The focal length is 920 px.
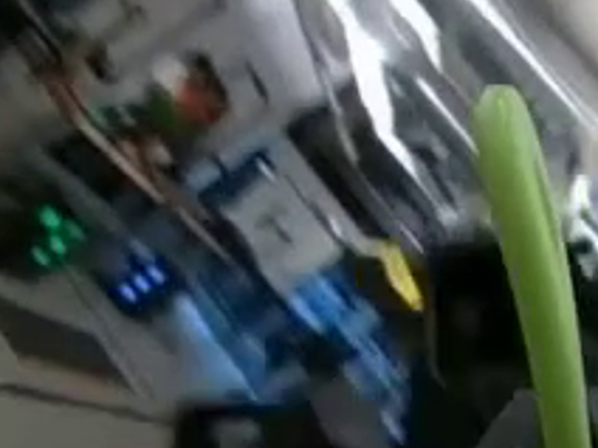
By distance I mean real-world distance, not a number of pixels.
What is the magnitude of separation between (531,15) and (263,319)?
228.7 cm

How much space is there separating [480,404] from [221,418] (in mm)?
75

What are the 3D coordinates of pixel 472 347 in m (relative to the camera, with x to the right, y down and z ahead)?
(0.053, 0.038, 0.274)

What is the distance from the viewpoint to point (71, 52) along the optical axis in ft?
16.698

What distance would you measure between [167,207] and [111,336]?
797 mm

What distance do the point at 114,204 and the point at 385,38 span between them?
5.932 ft

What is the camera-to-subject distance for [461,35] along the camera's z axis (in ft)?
15.904

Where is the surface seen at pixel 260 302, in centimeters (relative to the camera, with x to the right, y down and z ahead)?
(-19.7, 46.4, 543.9)

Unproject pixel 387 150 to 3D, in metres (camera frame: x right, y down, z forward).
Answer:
(0.554, -0.441, 5.579)

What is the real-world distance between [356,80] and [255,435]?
18.009ft

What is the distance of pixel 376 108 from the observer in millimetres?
5610

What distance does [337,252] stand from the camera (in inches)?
215.83

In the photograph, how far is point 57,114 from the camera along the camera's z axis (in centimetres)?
512.2

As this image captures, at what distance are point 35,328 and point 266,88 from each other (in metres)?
1.894

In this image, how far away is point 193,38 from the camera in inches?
212.88

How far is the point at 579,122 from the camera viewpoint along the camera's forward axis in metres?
4.156

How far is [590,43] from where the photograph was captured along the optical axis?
4.211 m

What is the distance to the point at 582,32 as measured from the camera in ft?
13.777
